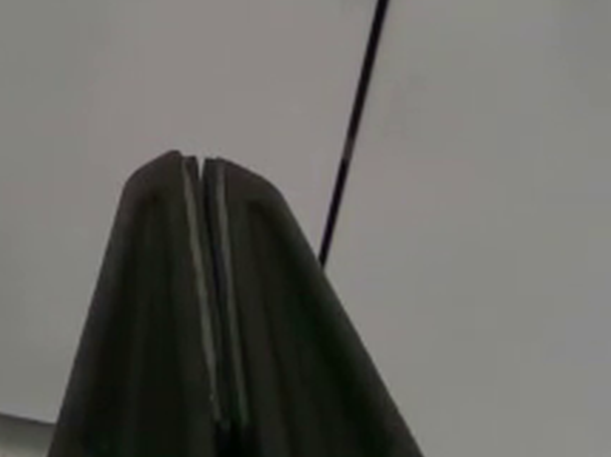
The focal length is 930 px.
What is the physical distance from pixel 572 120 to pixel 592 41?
0.149ft

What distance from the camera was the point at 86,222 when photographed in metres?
0.514

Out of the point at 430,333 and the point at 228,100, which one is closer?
the point at 228,100

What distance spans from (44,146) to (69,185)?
3.1 cm

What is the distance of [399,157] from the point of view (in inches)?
18.46

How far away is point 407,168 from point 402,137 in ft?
0.070

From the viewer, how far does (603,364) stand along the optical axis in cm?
59.5

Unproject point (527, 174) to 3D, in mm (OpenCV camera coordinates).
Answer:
(103, -26, 474)

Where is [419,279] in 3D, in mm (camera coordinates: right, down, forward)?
(61, 29, 544)

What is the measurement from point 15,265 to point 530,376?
32.3cm

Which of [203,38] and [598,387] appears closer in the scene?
[203,38]

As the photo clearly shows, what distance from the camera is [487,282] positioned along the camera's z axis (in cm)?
54.2

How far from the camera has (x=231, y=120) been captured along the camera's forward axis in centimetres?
45.0

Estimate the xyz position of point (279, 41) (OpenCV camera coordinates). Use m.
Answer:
(-0.012, -0.082, 0.412)

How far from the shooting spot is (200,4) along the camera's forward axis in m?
0.397

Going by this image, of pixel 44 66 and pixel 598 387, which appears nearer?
pixel 44 66

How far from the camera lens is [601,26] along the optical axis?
0.404 meters

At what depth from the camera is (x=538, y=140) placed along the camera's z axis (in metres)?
0.457

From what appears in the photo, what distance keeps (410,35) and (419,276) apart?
17.1 centimetres

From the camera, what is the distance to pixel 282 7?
0.398 meters

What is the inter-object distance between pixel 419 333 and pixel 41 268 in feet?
0.756
